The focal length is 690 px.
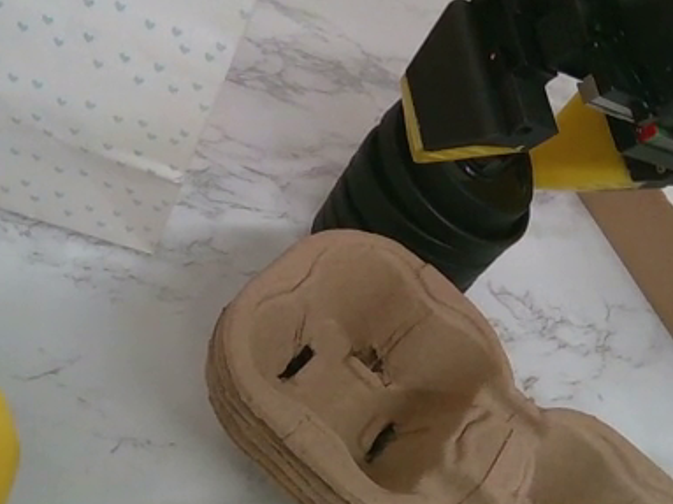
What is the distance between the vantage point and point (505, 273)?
41.8cm

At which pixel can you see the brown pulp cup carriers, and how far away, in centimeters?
[390, 413], 29.2 centimeters

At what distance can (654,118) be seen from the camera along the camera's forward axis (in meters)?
0.245

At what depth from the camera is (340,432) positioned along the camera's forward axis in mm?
277

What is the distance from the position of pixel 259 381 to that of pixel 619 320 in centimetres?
29.3

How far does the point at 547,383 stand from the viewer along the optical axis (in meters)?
0.377

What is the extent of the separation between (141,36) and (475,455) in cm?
18.5

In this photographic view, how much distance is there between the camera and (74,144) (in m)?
0.269

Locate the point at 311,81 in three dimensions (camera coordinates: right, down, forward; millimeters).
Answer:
(-16, -114, 454)

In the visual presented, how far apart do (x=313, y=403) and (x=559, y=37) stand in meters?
0.167

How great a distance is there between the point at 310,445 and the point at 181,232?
0.152 m

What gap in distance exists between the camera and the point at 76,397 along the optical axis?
0.269m

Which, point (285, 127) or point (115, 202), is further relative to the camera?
point (285, 127)

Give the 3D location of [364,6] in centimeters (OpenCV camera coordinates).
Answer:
(2.3, -19.9, 54.5)

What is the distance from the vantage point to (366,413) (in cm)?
28.8

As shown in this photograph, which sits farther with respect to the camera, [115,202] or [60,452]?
[115,202]

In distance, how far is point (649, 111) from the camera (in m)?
0.241

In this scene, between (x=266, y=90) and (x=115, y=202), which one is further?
(x=266, y=90)
